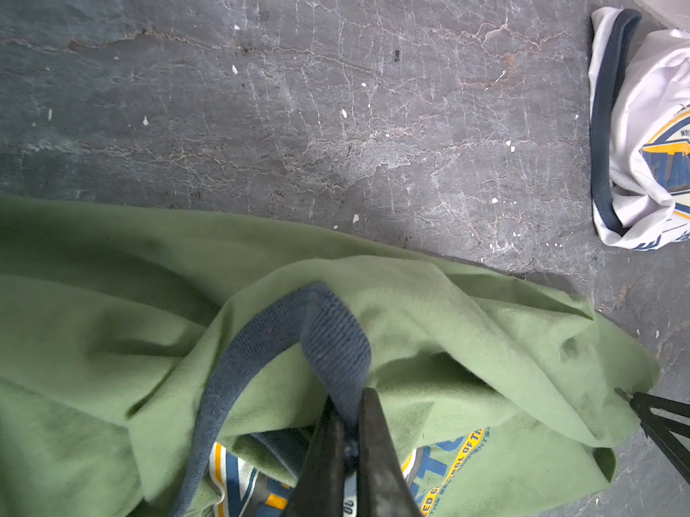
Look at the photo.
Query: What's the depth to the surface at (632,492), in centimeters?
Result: approx. 33.8 centimetres
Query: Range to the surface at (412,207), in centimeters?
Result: approx. 22.2 centimetres
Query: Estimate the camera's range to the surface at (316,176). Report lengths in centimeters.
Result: approx. 19.4 centimetres
